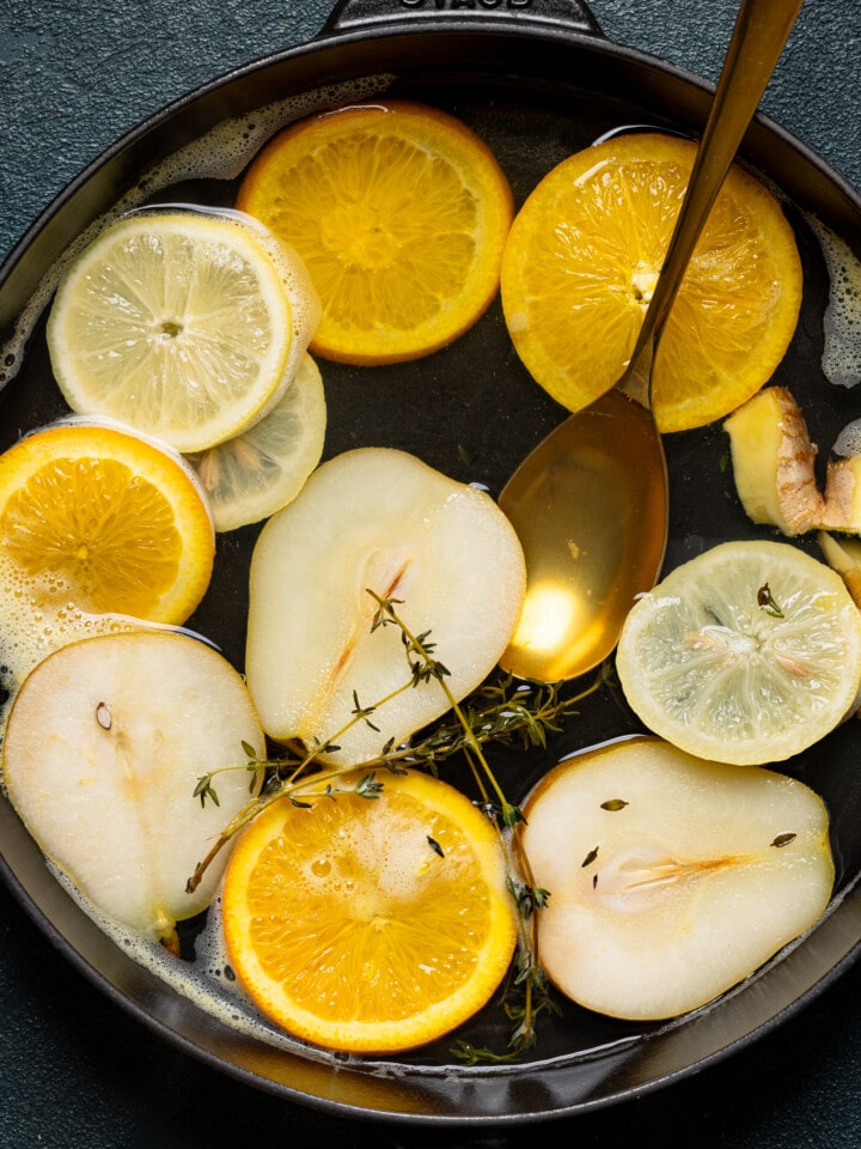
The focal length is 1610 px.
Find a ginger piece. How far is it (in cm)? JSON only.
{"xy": [775, 462], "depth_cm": 40.8}
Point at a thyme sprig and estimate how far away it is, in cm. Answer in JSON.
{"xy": [427, 752], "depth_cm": 39.9}
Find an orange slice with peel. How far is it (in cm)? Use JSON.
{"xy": [621, 267], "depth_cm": 40.5}
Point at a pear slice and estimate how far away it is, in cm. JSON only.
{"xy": [669, 874], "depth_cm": 41.0}
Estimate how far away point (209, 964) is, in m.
0.417
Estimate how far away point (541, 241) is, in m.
0.406
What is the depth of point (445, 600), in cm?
41.1
